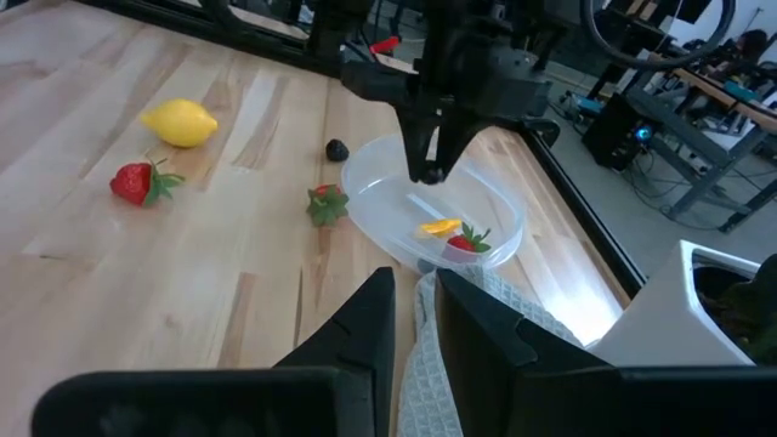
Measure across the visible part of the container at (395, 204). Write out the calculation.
Physical size ≈ 16.2 cm
Opposite edges: (356, 153), (504, 261)
Size in pixels = √((504 − 356)² + (261 − 153)²) = 183 px
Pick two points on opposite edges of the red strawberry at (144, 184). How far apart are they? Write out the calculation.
Physical size ≈ 3.3 cm
Opposite edges: (136, 205), (153, 164)
Size in pixels = √((153 − 136)² + (205 − 164)²) = 44 px
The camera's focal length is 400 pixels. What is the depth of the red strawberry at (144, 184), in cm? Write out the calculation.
Depth = focal length × physical size / size in pixels = 400 × 3.3 / 44 = 30.0 cm
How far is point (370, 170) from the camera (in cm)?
39.8
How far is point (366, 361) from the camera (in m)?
0.060
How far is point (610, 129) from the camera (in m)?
3.305
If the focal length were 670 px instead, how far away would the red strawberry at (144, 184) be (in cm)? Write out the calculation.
Depth = focal length × physical size / size in pixels = 670 × 3.3 / 44 = 50.2 cm
